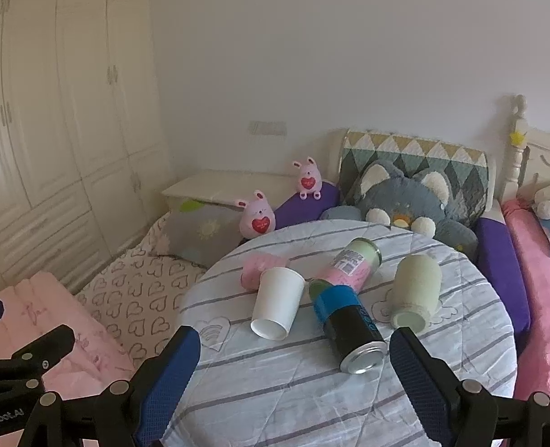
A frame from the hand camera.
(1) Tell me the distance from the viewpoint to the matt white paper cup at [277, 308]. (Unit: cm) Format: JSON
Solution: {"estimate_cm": 36.0}
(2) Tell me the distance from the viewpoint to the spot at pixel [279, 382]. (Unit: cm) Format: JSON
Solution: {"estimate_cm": 31.0}
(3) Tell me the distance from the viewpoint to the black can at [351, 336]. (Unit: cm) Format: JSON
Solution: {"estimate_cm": 30.1}
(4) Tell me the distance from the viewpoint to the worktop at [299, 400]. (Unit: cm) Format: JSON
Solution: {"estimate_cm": 28.5}
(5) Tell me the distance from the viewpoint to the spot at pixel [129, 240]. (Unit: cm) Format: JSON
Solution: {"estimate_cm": 193.7}
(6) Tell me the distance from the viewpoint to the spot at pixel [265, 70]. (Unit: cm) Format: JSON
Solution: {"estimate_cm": 143.1}
